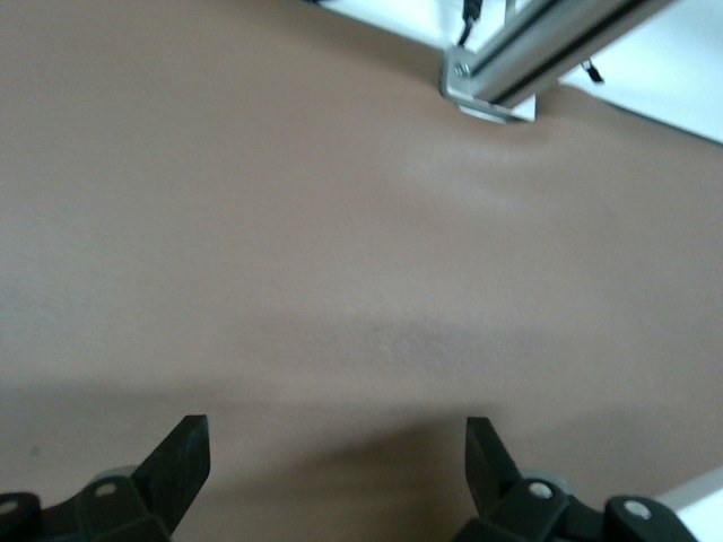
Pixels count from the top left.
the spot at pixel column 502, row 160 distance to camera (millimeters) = 339
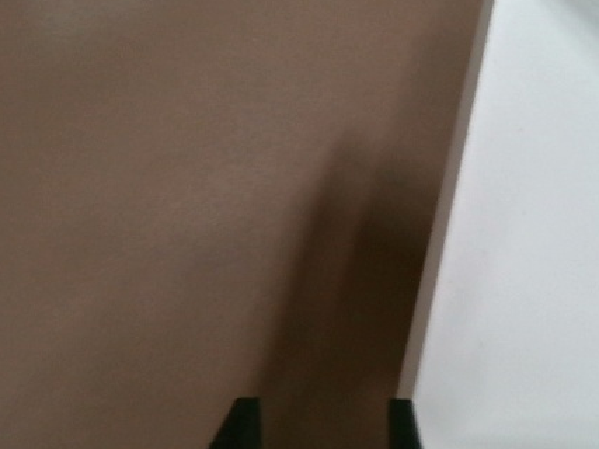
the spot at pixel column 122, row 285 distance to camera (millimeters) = 296
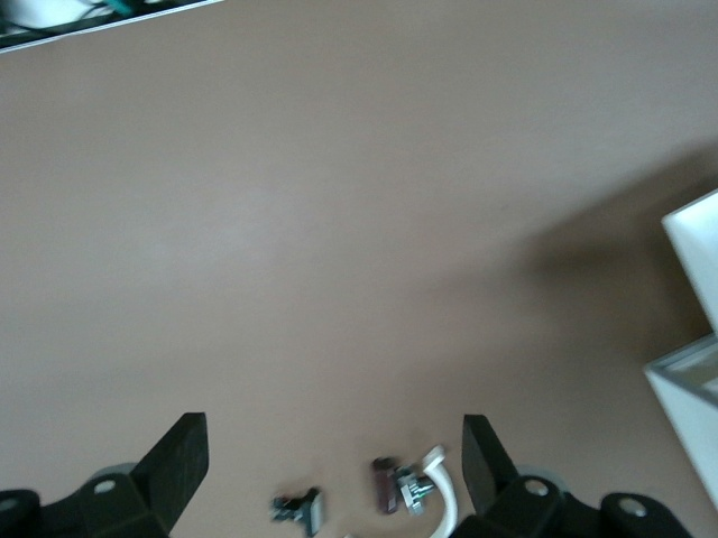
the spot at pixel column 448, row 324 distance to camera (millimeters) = 528
